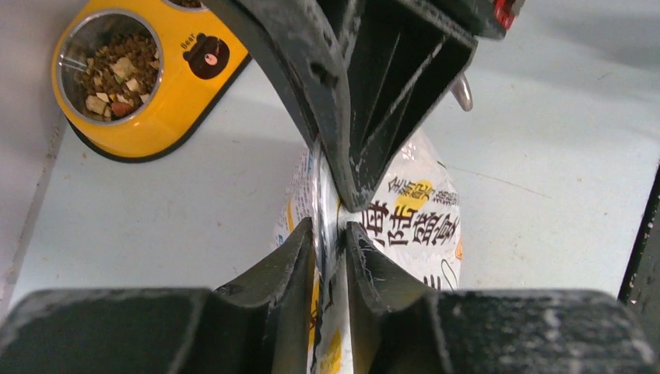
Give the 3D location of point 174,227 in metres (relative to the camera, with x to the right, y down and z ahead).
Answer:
(-0.200, 0.051, 0.423)

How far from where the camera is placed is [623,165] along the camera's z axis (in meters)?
0.364

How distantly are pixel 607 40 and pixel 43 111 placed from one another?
697 millimetres

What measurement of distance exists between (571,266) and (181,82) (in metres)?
0.488

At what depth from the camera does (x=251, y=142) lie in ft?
1.364

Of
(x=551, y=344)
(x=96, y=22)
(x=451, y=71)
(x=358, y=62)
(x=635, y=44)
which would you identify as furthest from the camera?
(x=96, y=22)

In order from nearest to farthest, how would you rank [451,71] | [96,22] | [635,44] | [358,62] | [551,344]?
[551,344]
[358,62]
[451,71]
[635,44]
[96,22]

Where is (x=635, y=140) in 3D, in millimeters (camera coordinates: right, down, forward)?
(332, -52, 363)

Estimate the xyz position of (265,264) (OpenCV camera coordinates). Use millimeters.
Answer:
(-19, 21, 94)

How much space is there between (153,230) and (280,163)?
18.7cm

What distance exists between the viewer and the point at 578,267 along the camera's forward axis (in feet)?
1.198

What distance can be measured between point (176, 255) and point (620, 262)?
51.5 centimetres

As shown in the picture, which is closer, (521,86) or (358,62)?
(358,62)

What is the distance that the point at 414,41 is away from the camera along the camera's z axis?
0.356 feet

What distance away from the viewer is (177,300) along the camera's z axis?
3.4 cm

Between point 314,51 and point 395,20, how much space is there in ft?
0.124

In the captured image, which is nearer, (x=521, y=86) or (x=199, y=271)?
(x=521, y=86)

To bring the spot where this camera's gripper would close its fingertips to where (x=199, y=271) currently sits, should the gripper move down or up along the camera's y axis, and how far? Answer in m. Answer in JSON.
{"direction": "down", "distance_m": 0.087}

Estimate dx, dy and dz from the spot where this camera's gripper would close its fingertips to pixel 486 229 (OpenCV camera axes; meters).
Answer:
(0.177, 0.030, 0.229)

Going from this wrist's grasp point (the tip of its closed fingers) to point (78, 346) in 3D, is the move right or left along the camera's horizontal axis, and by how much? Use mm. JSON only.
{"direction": "left", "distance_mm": 21}

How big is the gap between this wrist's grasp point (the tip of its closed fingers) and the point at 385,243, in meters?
0.049

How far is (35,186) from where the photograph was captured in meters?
0.449

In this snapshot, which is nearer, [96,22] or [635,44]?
[635,44]

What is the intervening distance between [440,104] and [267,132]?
210 millimetres

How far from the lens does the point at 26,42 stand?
0.400m

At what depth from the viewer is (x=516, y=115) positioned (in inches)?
14.93

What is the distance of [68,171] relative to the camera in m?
0.446
